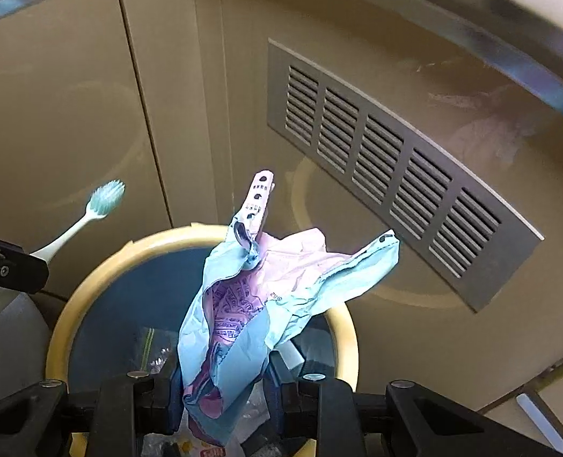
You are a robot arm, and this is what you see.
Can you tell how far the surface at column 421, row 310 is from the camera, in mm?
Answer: 298 millimeters.
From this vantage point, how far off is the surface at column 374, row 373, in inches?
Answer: 16.2 inches.
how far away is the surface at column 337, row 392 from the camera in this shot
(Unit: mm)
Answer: 88 millimeters.
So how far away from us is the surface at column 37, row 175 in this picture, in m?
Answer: 0.334 meters.
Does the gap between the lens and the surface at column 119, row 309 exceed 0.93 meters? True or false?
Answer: False.
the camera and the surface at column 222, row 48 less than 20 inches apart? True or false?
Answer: True.
